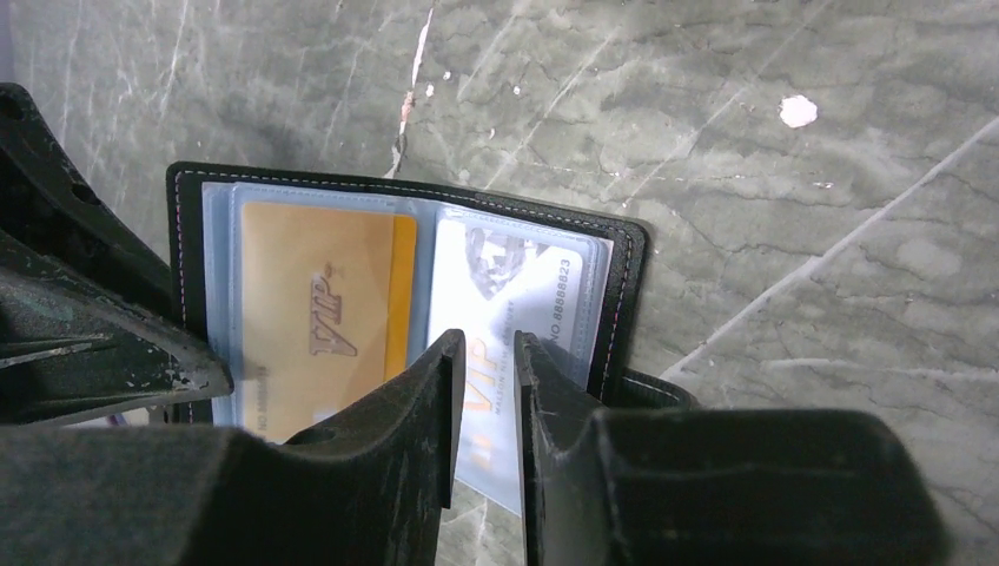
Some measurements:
Where does the card holder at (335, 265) sit laterally compared with the fingertips in cm? Don't use digits.

left by five centimetres

How far am I from the thin card at (508, 277), measured at the fingertips in cm? Don't use digits.

two centimetres

Determine if the end effector, advanced 4.2 centimetres along its pointing direction, would still be short of the card holder. True or false?

false

